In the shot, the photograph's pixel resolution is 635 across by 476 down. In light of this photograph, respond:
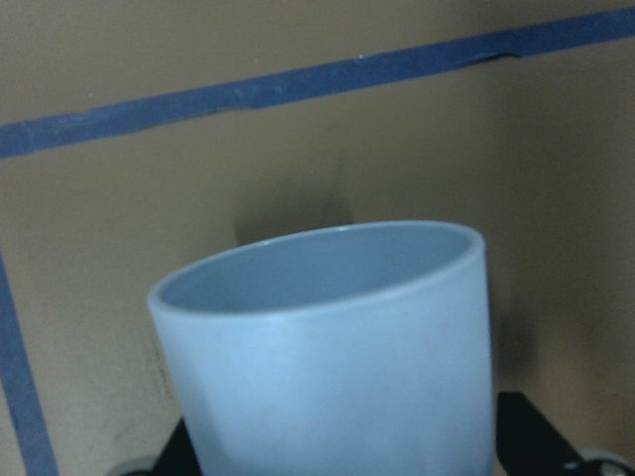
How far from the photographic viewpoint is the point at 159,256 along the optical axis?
0.509ft

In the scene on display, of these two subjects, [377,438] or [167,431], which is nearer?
[377,438]

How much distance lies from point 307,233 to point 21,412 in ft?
0.37

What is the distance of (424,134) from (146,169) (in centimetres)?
9.5

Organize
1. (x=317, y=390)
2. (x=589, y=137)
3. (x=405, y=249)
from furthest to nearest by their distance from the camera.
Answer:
(x=589, y=137), (x=405, y=249), (x=317, y=390)

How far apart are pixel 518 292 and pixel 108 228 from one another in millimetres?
144

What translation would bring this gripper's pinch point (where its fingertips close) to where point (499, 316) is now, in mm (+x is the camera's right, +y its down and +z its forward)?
(54, -29, 7)

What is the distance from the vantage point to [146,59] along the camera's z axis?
0.15 meters

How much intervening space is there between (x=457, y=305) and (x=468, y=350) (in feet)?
0.04

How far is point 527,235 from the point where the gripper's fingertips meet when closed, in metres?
0.09

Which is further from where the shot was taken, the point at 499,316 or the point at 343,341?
the point at 499,316

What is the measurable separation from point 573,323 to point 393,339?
0.11 meters

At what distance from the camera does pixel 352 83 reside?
156mm

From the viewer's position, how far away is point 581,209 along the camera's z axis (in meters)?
0.17

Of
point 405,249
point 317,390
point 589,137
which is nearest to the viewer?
point 317,390

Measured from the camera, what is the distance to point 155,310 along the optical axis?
0.388 ft

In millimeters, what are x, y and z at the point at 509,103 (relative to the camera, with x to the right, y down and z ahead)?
(67, -47, 162)

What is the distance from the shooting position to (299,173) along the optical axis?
15.7 cm

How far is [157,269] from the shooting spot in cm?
15.5

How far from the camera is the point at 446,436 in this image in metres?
0.10

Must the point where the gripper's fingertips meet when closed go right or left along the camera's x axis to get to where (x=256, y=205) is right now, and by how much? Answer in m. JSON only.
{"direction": "left", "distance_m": 0.033}

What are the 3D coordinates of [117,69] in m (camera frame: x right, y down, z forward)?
(-0.066, -0.055, 0.150)

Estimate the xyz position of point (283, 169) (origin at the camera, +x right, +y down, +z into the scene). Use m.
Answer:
(-0.012, -0.023, 0.157)

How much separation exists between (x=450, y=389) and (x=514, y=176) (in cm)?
9.2

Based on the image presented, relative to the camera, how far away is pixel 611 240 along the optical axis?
169 millimetres

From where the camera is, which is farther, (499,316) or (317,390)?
(499,316)
